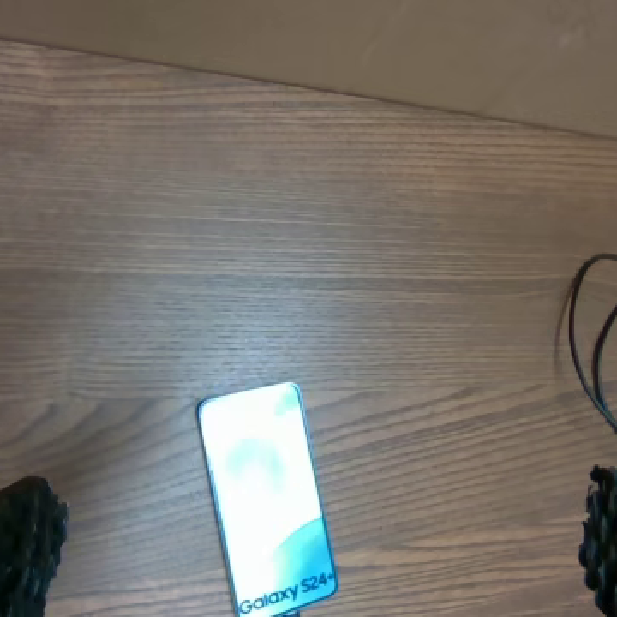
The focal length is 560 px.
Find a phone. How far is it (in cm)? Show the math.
Position in the image: (252, 422)
Edge pixels: (216, 511), (317, 492)
Size in the image = √((317 - 216)² + (511 - 492)²) = 103 px
Physical size ≈ 7.3 cm
Distance from the camera = focal length × physical size / size in the image = 560 × 7.3 / 103 = 39.7 cm
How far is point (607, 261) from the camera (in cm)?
56.7
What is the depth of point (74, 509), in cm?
36.2
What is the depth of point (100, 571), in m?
0.362
